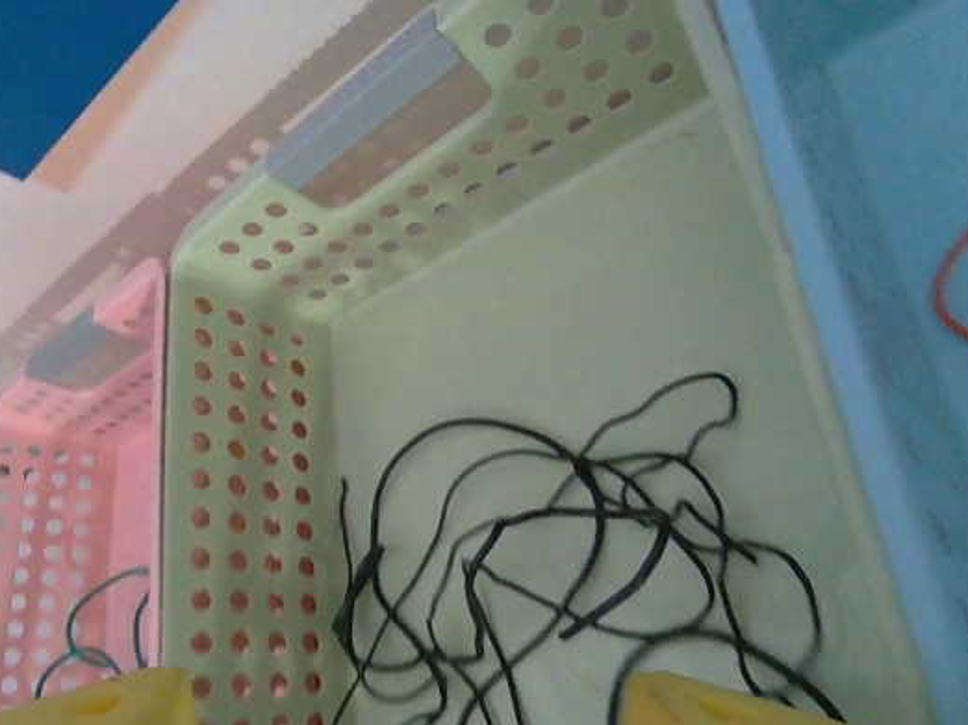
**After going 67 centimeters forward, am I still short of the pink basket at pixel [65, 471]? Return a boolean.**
false

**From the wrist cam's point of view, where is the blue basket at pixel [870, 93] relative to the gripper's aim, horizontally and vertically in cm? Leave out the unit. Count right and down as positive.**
(+12.6, -6.9)

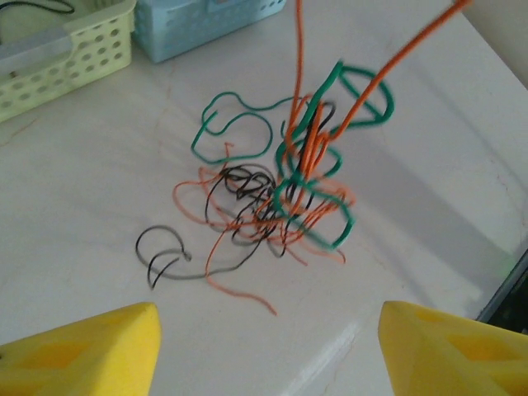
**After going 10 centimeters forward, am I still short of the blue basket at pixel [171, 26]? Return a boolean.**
true

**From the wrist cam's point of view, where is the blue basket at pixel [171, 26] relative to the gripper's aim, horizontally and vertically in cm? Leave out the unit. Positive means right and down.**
(-9.0, -8.5)

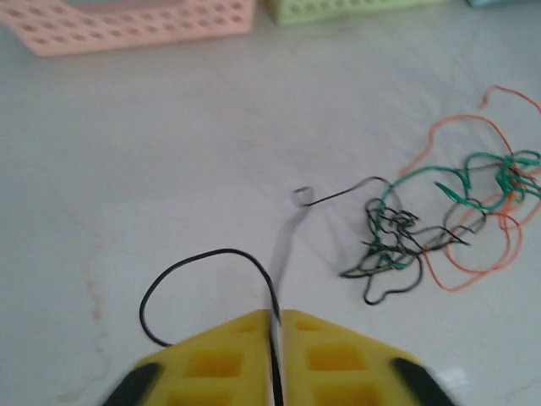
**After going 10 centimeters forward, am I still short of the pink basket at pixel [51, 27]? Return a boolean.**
true

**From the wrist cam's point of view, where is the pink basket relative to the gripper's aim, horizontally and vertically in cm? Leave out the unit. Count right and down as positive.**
(-17.0, -8.4)

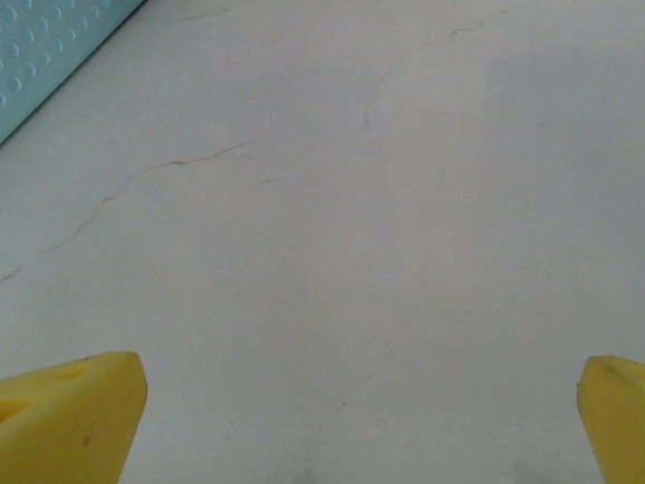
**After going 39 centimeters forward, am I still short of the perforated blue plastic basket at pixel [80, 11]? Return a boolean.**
false

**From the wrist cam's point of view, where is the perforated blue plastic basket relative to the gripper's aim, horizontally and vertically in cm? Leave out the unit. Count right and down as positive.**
(-20.7, -6.5)

